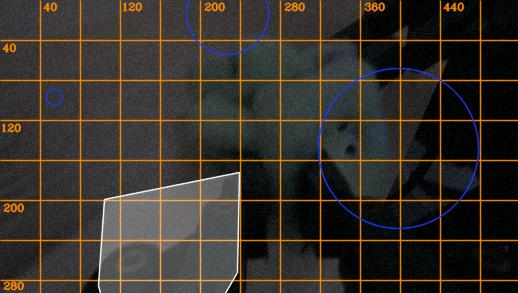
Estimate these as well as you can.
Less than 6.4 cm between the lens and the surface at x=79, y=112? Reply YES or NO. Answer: NO
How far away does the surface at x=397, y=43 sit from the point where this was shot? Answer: Approx. 12.7 cm
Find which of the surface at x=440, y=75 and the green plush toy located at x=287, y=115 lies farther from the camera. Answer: The surface at x=440, y=75
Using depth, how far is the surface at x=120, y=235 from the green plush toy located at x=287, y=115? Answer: Approx. 8.0 cm
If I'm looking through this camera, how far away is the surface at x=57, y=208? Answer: Approx. 9.8 cm
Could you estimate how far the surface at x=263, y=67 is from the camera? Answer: Approx. 9.6 cm
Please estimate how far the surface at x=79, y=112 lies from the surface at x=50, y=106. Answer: Approx. 1.1 cm
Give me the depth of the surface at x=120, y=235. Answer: Approx. 10.3 cm
